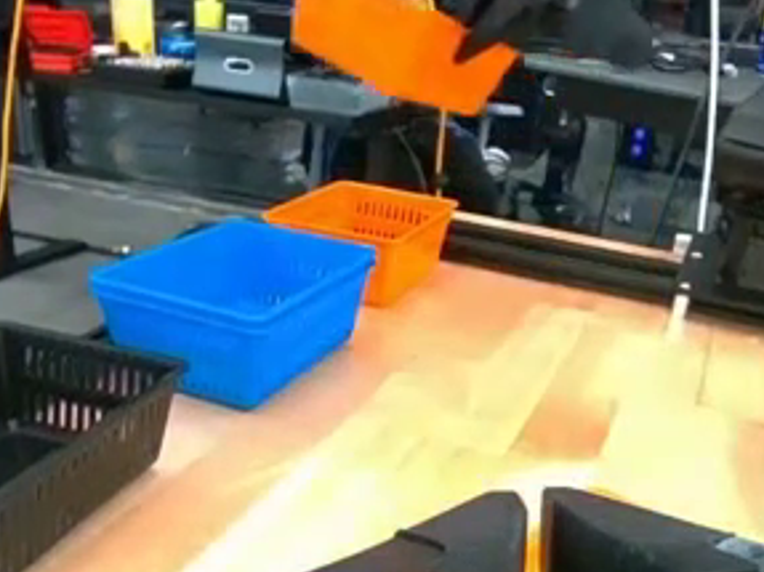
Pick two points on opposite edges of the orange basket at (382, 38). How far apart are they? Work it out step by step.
Real size: about 5.6 cm
Edge pixels: (371, 84), (409, 4)
Size in the image = sqrt((409 - 371)^2 + (84 - 4)^2) = 89 px
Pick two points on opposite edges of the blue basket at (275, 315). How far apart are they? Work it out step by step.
Real size: about 17.5 cm
Edge pixels: (91, 280), (348, 337)
Size in the image = sqrt((348 - 91)^2 + (337 - 280)^2) = 263 px
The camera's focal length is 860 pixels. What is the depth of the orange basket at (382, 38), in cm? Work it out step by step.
Depth = focal length * real size / size in the image = 860 * 5.6 / 89 = 54.1 cm
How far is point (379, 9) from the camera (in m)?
0.56
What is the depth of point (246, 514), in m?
0.42
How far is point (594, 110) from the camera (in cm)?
113.4
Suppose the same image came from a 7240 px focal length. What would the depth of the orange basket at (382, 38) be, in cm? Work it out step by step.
Depth = focal length * real size / size in the image = 7240 * 5.6 / 89 = 455.6 cm
